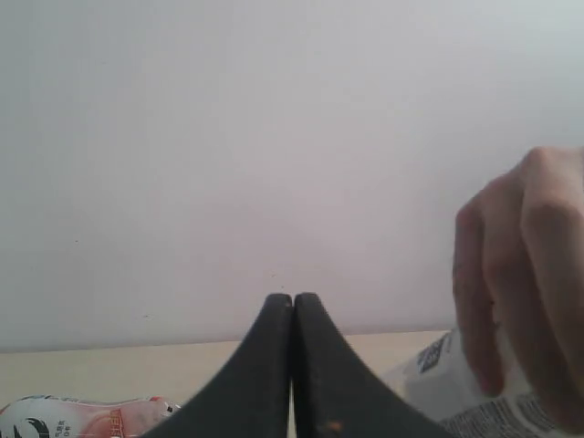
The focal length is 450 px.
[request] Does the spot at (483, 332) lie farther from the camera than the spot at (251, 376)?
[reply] Yes
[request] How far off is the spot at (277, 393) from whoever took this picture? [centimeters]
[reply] About 7.2 centimetres from the camera.
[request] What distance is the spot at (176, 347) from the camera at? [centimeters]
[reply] That's 67.3 centimetres.
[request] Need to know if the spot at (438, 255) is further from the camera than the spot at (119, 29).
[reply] Yes
